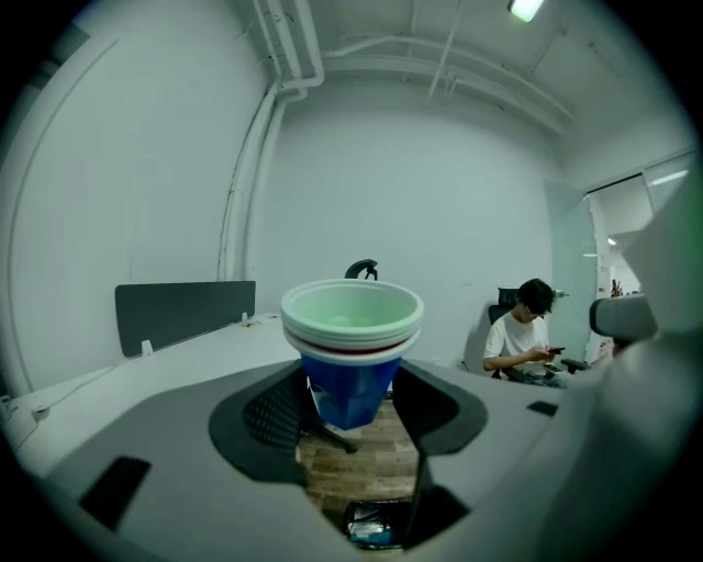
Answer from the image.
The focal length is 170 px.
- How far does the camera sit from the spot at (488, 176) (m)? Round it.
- 1.2 meters
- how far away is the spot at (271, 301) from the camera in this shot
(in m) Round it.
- 1.2 meters
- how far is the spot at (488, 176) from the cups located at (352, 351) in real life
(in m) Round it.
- 2.0 meters
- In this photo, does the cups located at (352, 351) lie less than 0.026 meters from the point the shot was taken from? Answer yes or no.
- No
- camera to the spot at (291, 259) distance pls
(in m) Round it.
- 1.2 meters
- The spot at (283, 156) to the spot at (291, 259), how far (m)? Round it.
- 0.9 meters
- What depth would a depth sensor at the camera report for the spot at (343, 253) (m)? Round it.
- 1.2 meters
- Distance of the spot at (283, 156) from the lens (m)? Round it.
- 1.2 meters
